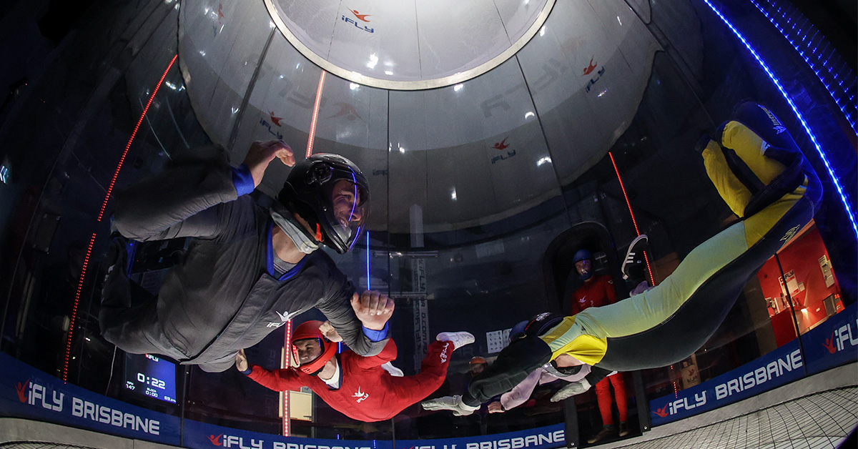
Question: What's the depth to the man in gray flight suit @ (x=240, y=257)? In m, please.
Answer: 2.25

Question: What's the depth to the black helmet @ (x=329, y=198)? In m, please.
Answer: 2.31

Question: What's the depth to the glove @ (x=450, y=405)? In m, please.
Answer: 2.59

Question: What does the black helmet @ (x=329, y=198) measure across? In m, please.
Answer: 0.27

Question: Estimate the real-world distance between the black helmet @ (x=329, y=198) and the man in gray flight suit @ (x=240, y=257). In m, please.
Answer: 0.37

